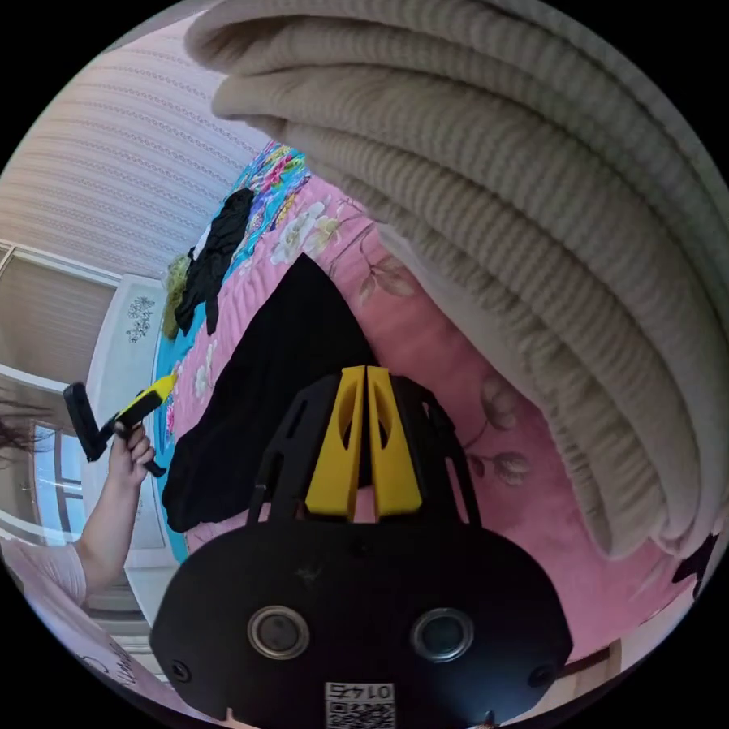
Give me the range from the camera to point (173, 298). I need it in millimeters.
about 1086 millimetres
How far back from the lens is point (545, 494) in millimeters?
about 129 millimetres
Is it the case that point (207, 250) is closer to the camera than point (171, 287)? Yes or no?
yes
